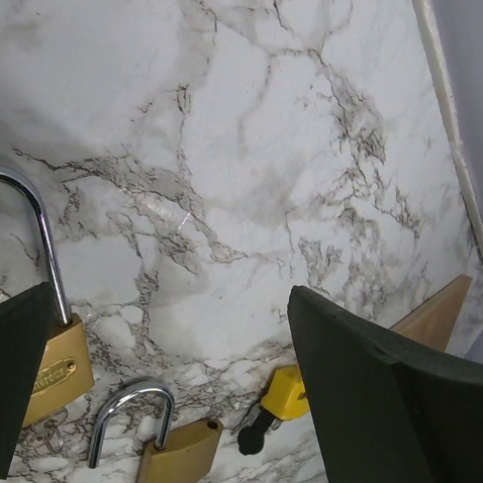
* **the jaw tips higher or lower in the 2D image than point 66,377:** higher
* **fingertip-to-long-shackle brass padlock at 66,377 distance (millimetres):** 83
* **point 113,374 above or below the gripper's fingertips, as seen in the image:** below
